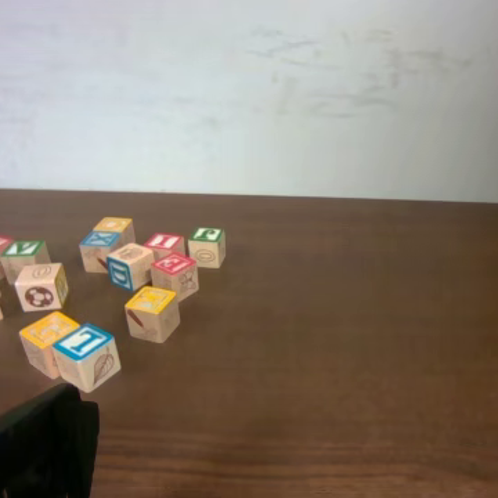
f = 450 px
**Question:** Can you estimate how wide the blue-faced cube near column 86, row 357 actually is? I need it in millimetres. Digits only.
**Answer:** 43

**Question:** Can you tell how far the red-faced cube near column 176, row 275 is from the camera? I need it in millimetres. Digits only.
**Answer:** 393

